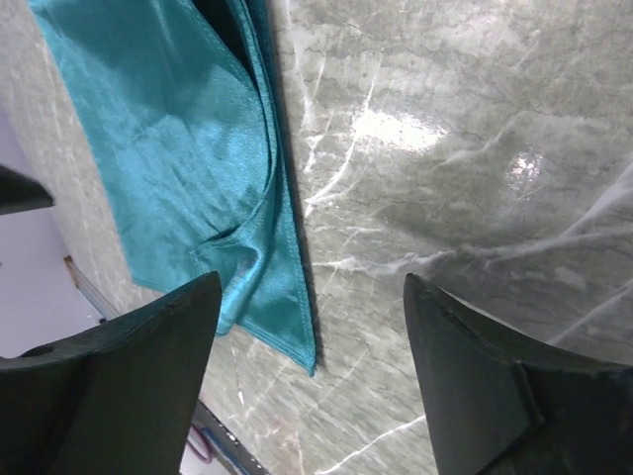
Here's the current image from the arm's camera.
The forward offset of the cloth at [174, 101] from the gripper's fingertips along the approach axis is 11.9 centimeters.
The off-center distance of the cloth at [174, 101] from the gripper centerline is 8.2 centimeters left.
